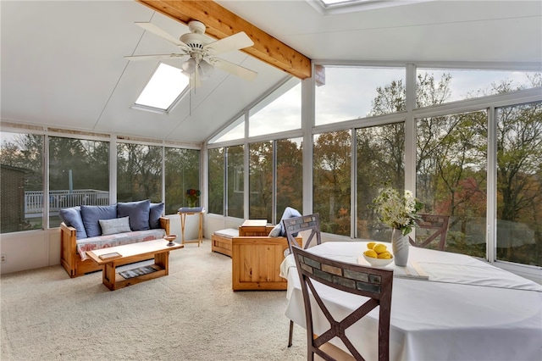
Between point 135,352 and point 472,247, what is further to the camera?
point 472,247

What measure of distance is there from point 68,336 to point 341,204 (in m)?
3.45

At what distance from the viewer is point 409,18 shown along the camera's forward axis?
2.35 metres

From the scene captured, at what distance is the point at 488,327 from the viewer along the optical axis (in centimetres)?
107

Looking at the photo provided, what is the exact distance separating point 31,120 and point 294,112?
419cm

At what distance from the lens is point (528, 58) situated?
7.88ft

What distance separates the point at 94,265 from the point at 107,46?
3098 millimetres

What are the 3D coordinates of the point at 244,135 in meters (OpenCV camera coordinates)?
(-0.56, -0.95, 5.28)

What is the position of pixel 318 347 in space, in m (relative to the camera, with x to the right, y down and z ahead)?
(0.26, 0.92, 1.40)

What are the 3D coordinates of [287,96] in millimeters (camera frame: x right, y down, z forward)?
(300, -1532, 4590)

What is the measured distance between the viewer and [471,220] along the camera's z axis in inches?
109

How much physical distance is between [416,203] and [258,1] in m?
2.33

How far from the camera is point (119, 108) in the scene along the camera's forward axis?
4195 millimetres

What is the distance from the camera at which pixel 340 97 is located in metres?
3.85

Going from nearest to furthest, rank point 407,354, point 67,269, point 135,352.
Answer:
point 407,354 < point 135,352 < point 67,269

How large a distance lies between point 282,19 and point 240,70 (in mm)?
745

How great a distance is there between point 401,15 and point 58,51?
3690mm

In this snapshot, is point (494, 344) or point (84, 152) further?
point (84, 152)

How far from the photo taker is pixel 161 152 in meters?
5.58

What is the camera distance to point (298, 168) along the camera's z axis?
439 cm

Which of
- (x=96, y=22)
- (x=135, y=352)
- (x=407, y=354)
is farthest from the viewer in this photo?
(x=96, y=22)

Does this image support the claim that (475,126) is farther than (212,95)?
No

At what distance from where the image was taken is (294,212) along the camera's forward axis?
3557 millimetres
